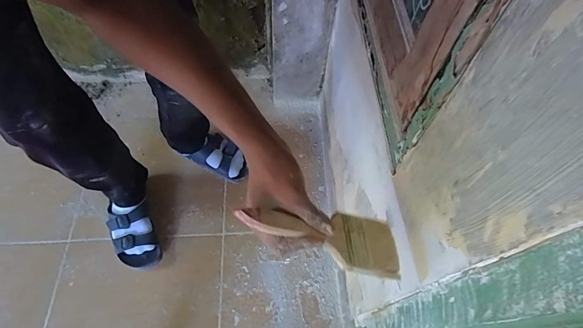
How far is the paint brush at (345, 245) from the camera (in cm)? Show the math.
Opposite edges: (234, 214), (396, 246)
True size across the view ≈ 17.4 cm
Size in the image = √((396 - 234)² + (246 - 214)²) = 165 px
Focal length ≈ 330 px
Distance from the camera = focal length · true size / size in the image = 330 · 17.4 / 165 = 34.8 cm
